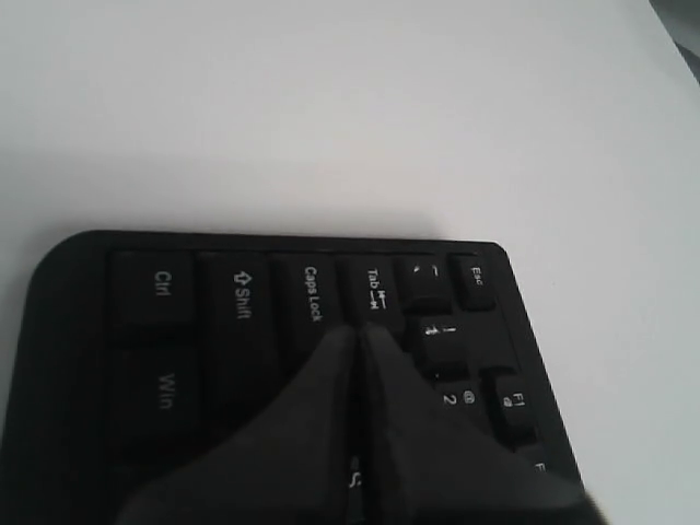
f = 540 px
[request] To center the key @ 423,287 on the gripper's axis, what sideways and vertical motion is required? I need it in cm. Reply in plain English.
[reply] In the wrist camera view, aligning the jaws with the key @ 423,287 takes a move of 2.1 centimeters right and 0.5 centimeters up.
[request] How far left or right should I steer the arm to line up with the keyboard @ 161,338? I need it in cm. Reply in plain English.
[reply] The lateral offset of the keyboard from the gripper fingertips is 4.4 centimeters left.
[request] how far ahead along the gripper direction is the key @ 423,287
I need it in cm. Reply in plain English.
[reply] In the pointing direction, the distance still to close between the jaws and the key @ 423,287 is 4.3 centimeters.
